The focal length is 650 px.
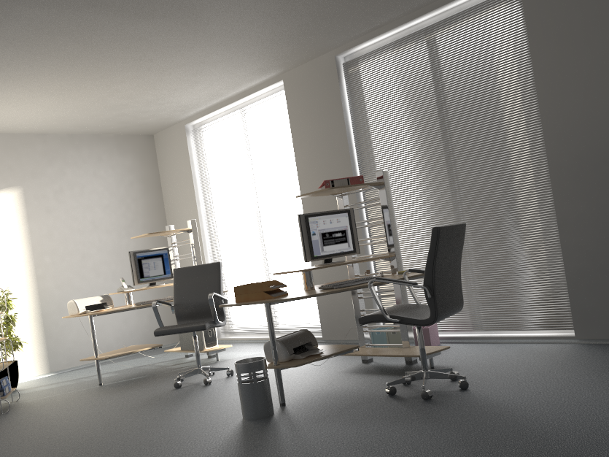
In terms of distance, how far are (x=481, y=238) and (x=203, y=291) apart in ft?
8.39

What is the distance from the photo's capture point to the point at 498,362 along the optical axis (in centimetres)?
476

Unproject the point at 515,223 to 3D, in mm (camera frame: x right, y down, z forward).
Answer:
(1748, -44, 5424)

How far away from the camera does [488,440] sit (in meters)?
3.07

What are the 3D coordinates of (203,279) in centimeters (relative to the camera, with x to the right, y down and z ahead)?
(-95, 49, 607)

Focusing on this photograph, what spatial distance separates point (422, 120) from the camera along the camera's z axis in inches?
236

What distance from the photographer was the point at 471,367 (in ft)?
15.5

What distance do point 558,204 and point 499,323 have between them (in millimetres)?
1163

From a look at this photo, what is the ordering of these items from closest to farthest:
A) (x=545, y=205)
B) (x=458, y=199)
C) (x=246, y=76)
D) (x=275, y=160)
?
(x=545, y=205), (x=458, y=199), (x=246, y=76), (x=275, y=160)

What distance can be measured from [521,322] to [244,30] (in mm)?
3428

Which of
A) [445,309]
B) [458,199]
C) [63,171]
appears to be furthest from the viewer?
[63,171]

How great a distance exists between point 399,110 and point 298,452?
12.4 ft

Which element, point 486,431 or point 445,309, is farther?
point 445,309

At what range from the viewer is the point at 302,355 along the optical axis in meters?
4.53

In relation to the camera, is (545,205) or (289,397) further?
(545,205)

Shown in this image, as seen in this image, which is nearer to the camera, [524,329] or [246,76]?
[524,329]

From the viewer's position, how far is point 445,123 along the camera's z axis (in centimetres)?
582

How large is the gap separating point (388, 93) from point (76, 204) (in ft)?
14.3

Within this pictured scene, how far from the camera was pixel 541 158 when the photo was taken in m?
5.22

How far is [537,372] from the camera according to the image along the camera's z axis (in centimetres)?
427

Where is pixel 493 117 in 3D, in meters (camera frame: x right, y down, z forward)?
(1.58, -0.93, 5.48)

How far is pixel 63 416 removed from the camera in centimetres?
512

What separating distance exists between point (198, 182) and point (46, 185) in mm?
1914
